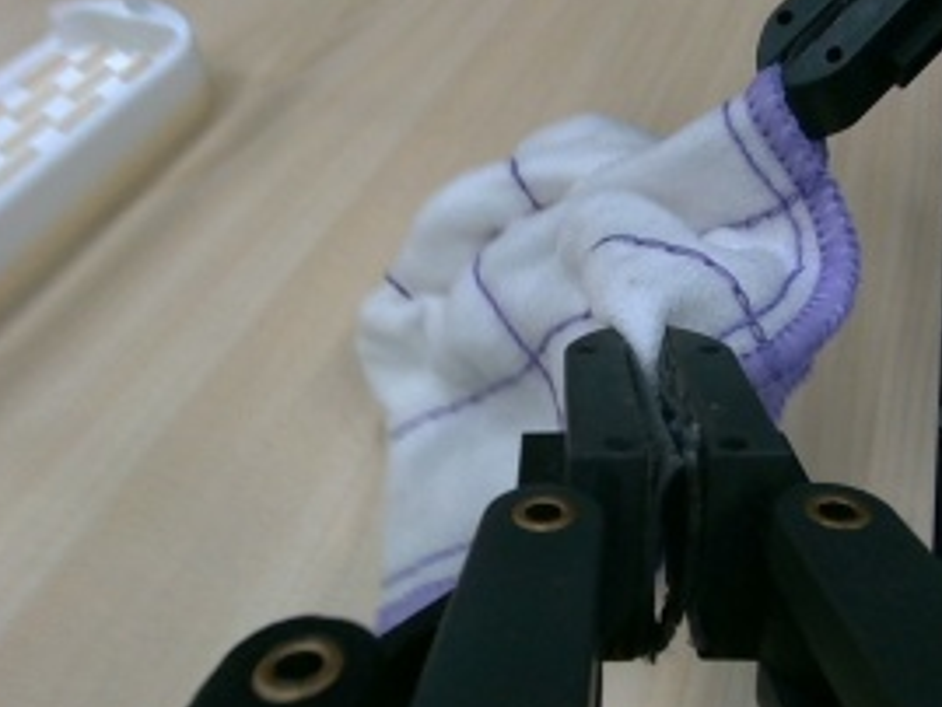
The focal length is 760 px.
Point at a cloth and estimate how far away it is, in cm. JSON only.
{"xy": [635, 232], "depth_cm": 14.0}
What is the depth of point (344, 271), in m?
0.228
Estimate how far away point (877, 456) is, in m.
0.194
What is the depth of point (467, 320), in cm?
17.0
